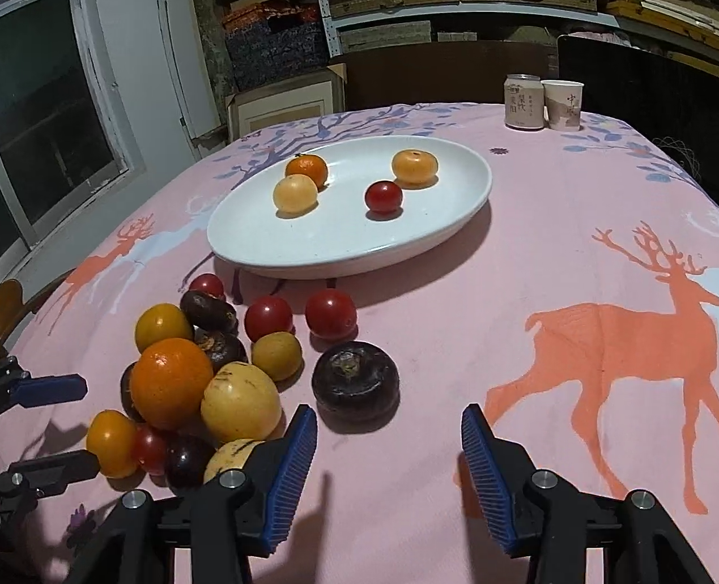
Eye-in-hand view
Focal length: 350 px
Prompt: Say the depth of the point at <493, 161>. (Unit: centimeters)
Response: 37.8cm

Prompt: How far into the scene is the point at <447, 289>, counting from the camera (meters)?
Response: 0.220m

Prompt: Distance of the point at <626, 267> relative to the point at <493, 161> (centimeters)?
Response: 23.1cm

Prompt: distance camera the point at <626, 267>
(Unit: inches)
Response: 7.7in

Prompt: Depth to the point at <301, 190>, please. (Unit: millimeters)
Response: 315mm

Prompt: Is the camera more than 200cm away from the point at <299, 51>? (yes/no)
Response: No

